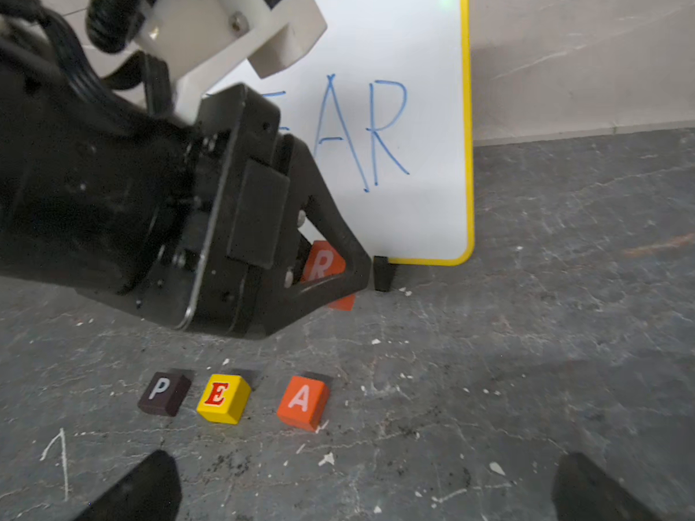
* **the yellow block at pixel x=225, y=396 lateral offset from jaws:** Left 11.6 cm
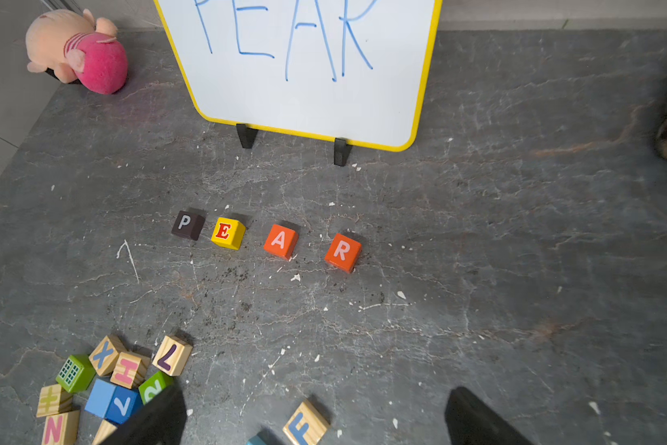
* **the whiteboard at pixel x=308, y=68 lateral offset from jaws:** Left 1.5 cm
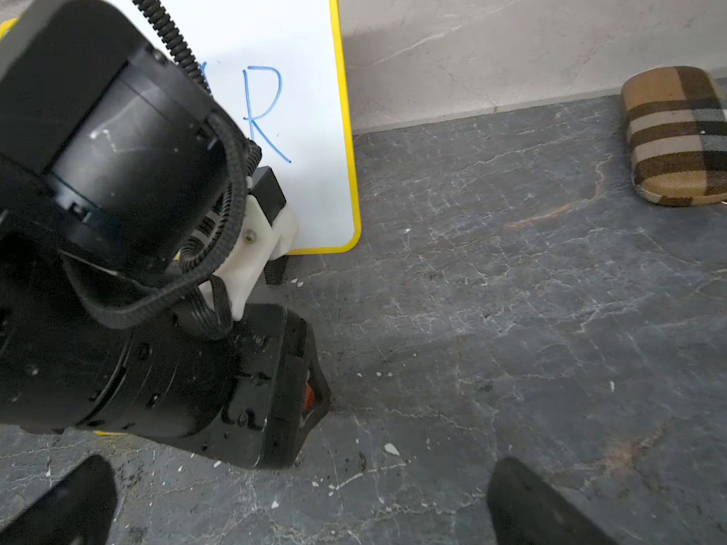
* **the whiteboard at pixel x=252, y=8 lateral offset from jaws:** Left 4.1 cm
